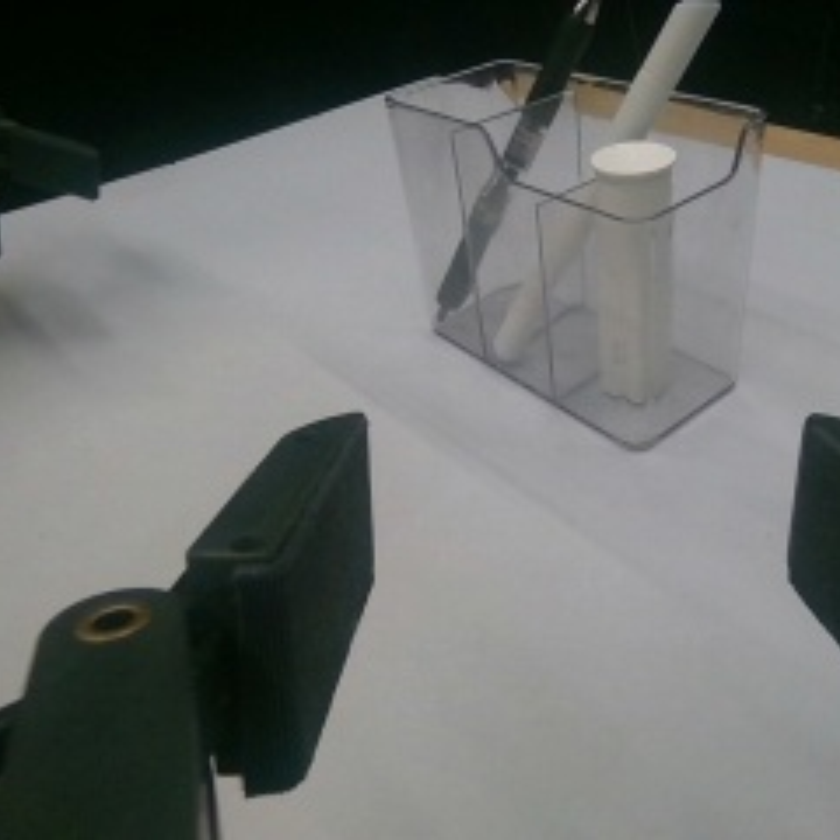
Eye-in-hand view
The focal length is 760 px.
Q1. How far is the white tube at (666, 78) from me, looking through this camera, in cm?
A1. Depth: 24.7 centimeters.

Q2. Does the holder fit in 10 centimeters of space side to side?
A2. no

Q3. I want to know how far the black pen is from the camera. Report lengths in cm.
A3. I'd estimate 27.6 centimeters.

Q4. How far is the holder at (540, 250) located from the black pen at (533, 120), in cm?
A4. About 6.1 centimeters apart.

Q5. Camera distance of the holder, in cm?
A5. It's roughly 24.7 centimeters from the lens.

